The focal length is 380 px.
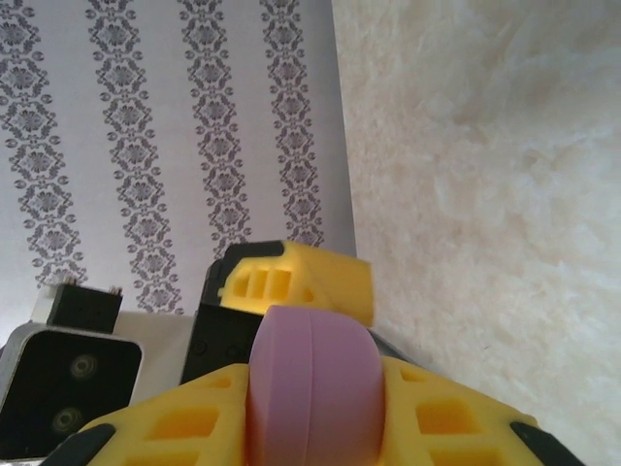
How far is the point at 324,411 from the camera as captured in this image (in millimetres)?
68

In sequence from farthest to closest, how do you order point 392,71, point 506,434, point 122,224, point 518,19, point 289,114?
point 289,114 > point 122,224 > point 392,71 > point 518,19 > point 506,434

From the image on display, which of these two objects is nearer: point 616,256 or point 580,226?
point 616,256

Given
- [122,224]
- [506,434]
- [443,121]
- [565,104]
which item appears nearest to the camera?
[506,434]

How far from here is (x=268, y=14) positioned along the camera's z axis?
0.65 metres

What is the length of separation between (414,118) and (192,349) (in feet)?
1.25

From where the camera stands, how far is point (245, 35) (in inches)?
25.34

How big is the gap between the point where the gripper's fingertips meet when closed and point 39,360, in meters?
0.10

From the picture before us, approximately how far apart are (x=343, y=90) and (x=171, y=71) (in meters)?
0.28

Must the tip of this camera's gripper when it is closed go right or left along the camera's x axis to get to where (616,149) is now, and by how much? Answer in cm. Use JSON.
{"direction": "right", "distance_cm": 19.4}

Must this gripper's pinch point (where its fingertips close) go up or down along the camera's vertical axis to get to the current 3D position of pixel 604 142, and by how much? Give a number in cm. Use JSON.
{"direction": "up", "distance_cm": 9.7}

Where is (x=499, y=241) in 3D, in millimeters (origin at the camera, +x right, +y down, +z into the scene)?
(172, 4, 347)

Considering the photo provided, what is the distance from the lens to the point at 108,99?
23.26 inches

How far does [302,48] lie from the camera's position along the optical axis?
2.209ft

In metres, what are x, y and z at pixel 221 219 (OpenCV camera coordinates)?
(-0.154, -0.030, 0.663)

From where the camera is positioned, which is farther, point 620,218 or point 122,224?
point 122,224

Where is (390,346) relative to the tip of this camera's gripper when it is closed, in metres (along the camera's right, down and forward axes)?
(0.124, 0.135, 0.503)

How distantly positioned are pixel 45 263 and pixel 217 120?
353 millimetres

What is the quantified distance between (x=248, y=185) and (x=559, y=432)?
0.54 metres

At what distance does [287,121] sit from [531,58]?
44.9 cm

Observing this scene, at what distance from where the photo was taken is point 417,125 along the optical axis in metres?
0.44

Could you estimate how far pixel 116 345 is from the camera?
146 millimetres

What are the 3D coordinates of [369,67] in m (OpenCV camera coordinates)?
(0.081, -0.236, 0.528)

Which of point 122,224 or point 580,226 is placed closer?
point 580,226

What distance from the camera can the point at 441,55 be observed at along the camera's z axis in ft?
1.25

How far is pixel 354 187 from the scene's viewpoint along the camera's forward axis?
0.64m

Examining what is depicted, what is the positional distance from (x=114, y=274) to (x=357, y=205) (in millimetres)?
415
